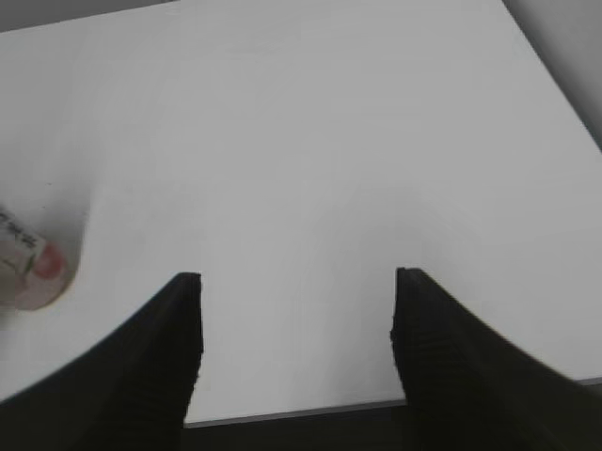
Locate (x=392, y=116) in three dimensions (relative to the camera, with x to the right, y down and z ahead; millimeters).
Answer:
(92, -95, 475)

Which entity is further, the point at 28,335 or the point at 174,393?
the point at 28,335

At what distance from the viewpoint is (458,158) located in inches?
16.95

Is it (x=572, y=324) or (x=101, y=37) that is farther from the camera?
(x=101, y=37)

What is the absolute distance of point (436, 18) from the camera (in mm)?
556

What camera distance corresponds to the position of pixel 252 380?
1.128ft

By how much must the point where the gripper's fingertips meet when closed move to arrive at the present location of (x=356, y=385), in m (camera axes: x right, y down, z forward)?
(0.039, 0.101, 0.209)

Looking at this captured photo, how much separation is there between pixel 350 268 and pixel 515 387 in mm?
314

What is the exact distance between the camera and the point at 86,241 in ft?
1.45

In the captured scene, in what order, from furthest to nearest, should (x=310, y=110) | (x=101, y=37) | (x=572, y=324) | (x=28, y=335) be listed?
(x=101, y=37) > (x=310, y=110) > (x=28, y=335) > (x=572, y=324)

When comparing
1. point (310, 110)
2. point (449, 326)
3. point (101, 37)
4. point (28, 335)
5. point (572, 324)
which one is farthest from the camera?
point (101, 37)

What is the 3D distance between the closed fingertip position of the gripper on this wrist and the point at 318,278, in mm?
263

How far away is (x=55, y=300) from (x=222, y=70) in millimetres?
314

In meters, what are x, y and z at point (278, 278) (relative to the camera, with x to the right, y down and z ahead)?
(-0.021, 0.059, 0.388)

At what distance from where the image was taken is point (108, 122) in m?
0.54

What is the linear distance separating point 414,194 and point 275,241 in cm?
13.1

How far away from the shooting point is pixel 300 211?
42.3 centimetres

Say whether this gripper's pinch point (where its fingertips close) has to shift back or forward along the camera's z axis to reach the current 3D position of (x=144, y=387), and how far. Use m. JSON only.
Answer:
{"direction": "back", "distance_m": 0.041}

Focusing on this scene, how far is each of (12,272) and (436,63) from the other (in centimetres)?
45.3

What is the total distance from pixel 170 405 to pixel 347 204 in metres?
0.33

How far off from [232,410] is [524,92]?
399 mm

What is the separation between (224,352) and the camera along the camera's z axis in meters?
0.36

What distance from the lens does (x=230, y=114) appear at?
514mm

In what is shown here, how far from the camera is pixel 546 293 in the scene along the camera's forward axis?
0.35 metres

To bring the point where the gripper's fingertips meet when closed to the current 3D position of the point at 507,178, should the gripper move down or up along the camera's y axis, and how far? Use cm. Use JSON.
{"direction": "up", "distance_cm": 5.1}

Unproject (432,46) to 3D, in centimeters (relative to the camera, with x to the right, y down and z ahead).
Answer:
(14.6, -18.4, 52.7)

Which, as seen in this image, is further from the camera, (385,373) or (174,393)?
(385,373)
